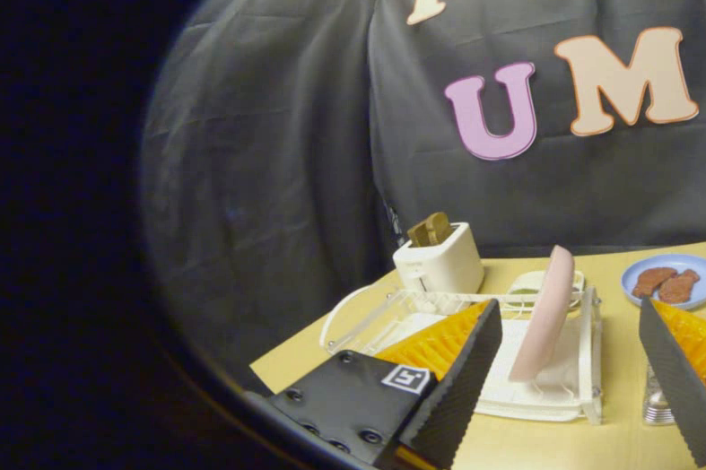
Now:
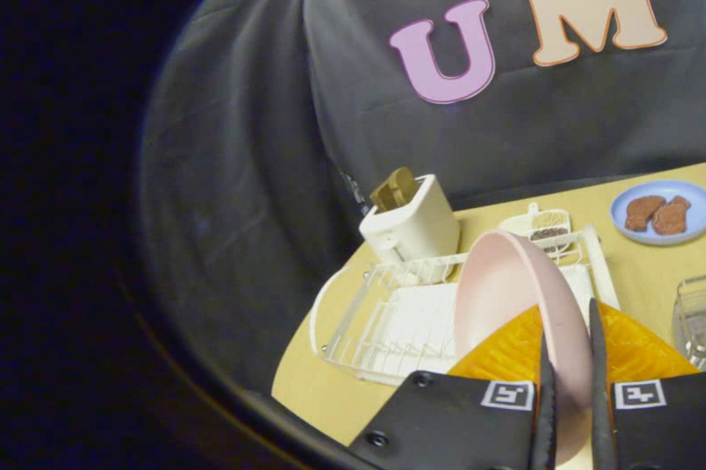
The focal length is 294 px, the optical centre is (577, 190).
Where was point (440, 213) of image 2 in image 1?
[469, 257]
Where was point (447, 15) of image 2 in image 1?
[496, 75]
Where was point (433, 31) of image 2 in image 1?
[484, 89]
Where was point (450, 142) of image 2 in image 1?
[489, 196]
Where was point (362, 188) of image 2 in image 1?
[402, 223]
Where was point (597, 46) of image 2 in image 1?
[631, 119]
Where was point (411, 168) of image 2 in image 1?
[448, 214]
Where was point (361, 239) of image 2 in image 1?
[392, 266]
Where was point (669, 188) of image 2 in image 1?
[682, 262]
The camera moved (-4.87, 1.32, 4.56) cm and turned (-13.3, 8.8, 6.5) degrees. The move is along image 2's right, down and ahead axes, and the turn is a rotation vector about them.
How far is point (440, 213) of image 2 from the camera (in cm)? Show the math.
Same point in image 1: (469, 257)
Lens distortion: too large to triangulate
Estimated depth ≈ 50.9 cm
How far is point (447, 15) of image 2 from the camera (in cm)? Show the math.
Same point in image 1: (496, 75)
Lens distortion: too large to triangulate
Estimated depth ≈ 55.9 cm
